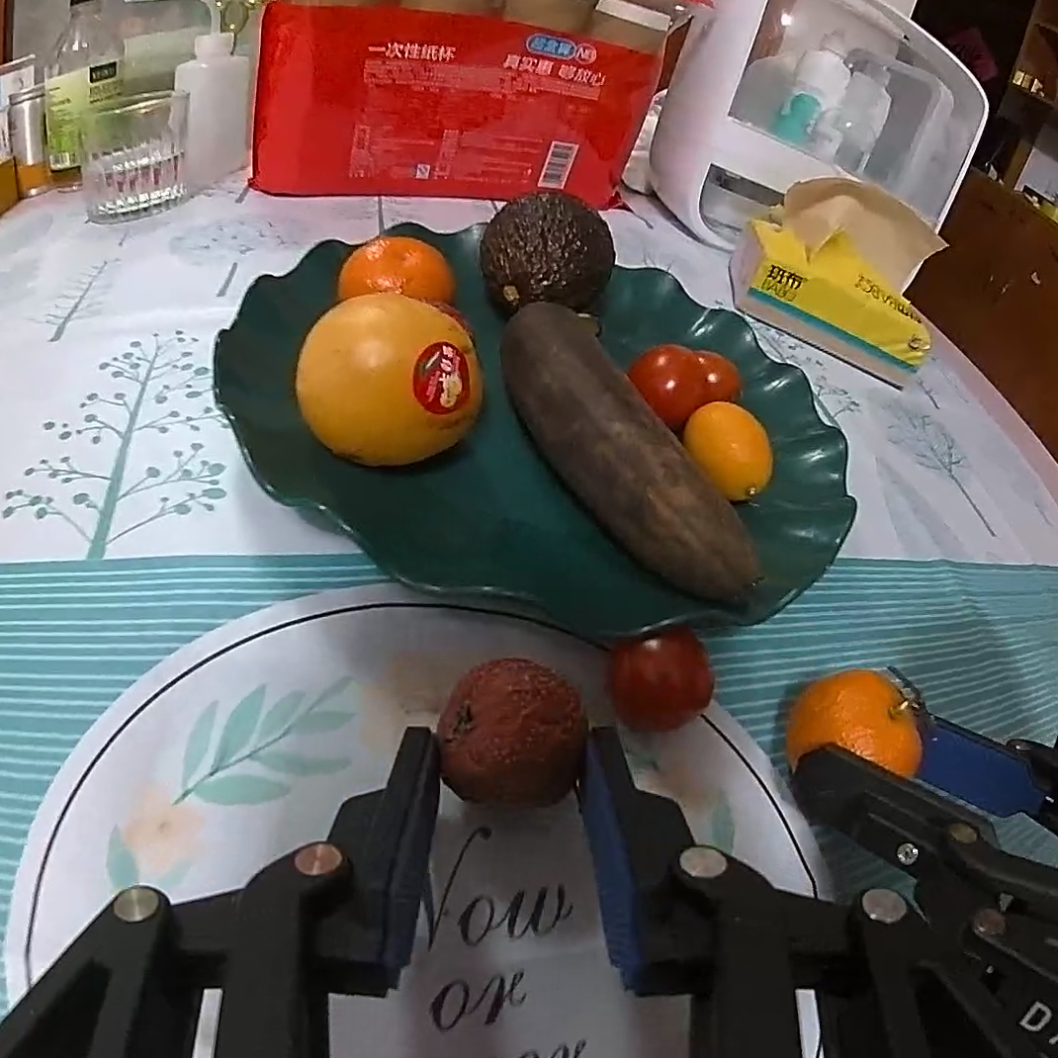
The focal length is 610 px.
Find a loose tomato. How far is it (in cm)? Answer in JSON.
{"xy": [660, 681], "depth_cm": 13.9}
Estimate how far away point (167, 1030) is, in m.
0.05
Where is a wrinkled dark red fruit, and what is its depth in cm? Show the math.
Pixel: (511, 736)
Opposite edges: (436, 732), (587, 732)
Size in pixels = 587 - 436 = 151 px
Actual size: about 3.0 cm
Distance = focal length * actual size / size in pixels = 610 * 3.0 / 151 = 12.1 cm
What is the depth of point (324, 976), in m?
0.07
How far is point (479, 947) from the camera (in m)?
0.11
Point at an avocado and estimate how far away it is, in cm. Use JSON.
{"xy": [546, 251], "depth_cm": 22.3}
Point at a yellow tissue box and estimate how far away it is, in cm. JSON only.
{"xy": [836, 296], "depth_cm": 31.0}
